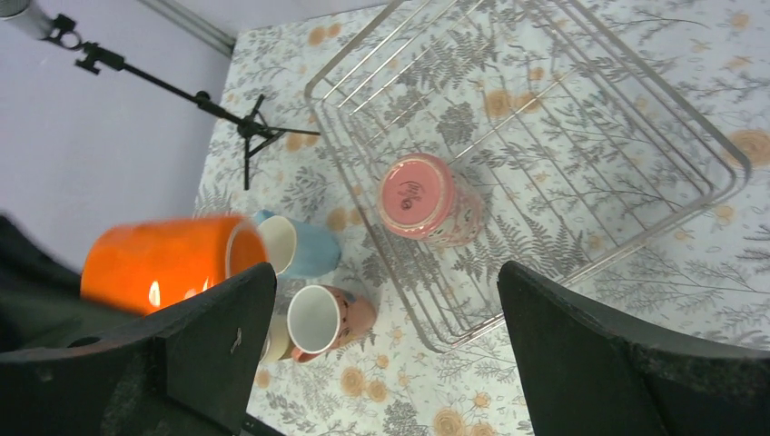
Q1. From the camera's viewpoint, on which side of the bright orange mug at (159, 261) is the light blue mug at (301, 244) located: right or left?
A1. right

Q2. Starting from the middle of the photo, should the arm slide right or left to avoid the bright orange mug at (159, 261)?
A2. right

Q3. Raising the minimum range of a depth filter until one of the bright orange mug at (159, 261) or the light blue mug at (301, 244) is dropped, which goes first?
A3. the bright orange mug

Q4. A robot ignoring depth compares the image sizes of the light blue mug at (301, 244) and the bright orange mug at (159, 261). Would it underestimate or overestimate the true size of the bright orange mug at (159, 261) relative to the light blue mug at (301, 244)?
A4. overestimate

